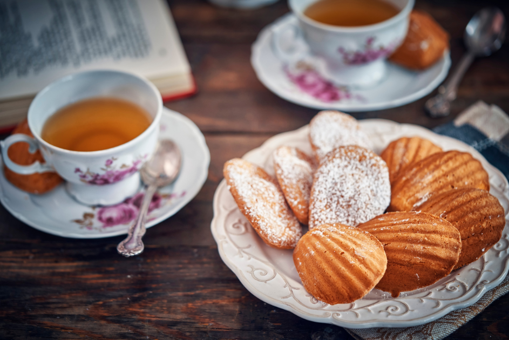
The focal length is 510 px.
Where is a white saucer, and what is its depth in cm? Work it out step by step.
Pixel: (348, 99)
Edges: (251, 63), (429, 93)
Size in pixels = √((429 - 251)² + (93 - 63)²) = 181 px
Physical size ≈ 15.2 cm
Distance from the camera = focal length · physical size / size in pixels = 510 · 15.2 / 181 = 42.8 cm
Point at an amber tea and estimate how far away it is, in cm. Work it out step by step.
Pixel: (95, 124)
Edges: (42, 131), (151, 117)
Size in pixels = √((151 - 42)² + (131 - 117)²) = 110 px
Physical size ≈ 7.7 cm
Distance from the camera = focal length · physical size / size in pixels = 510 · 7.7 / 110 = 35.7 cm
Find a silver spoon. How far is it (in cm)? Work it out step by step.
Pixel: (153, 179)
Edges: (126, 257), (171, 140)
Size in pixels = √((171 - 126)² + (257 - 140)²) = 125 px
Physical size ≈ 8.9 cm
Distance from the camera = focal length · physical size / size in pixels = 510 · 8.9 / 125 = 36.3 cm
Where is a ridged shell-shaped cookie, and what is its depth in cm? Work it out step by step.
Pixel: (414, 249)
Edges: (357, 226), (457, 258)
Size in pixels = √((457 - 357)² + (258 - 226)²) = 105 px
Physical size ≈ 5.8 cm
Distance from the camera = focal length · physical size / size in pixels = 510 · 5.8 / 105 = 28.2 cm
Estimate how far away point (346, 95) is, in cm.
43.0
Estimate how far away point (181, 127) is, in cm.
39.4
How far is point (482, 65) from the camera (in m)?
0.457
